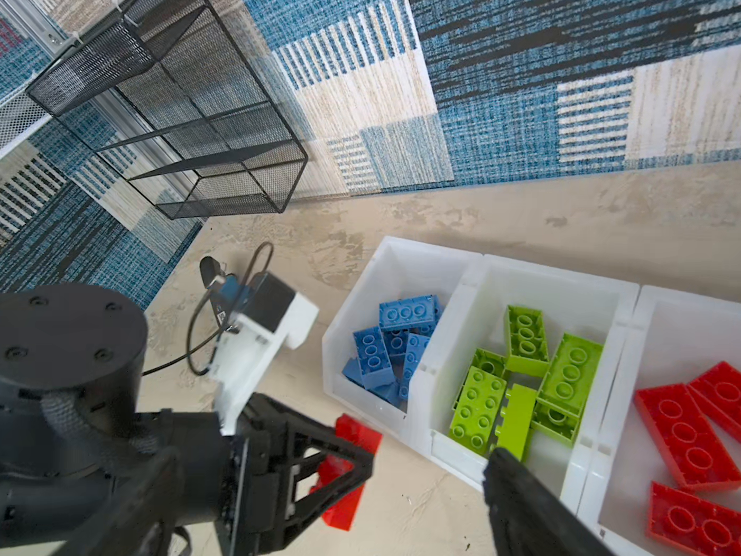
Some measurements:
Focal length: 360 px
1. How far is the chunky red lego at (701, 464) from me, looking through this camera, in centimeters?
About 24.6 cm.
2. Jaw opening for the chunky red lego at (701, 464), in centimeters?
About 4.0 cm.
